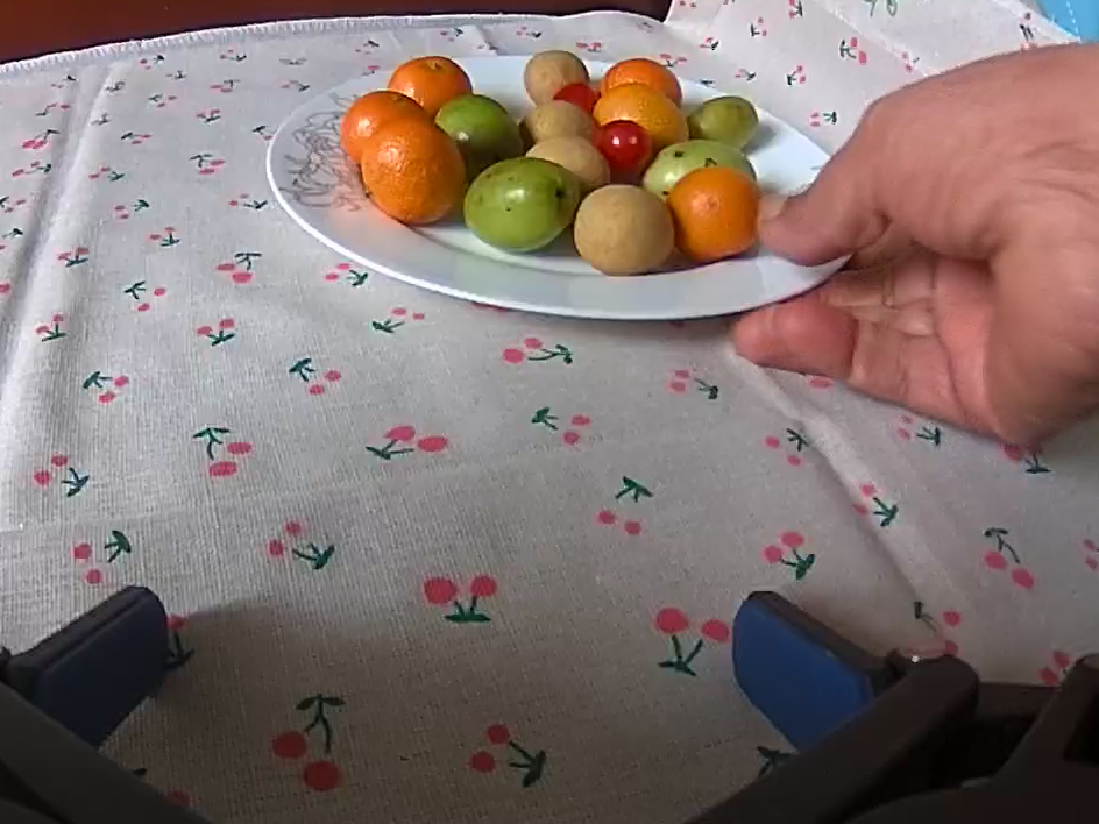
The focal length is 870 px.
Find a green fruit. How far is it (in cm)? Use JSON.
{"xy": [522, 204], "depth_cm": 23.5}
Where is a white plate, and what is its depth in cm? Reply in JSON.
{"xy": [316, 183], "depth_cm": 26.6}
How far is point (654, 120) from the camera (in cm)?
27.8
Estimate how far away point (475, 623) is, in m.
0.156
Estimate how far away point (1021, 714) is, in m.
0.072
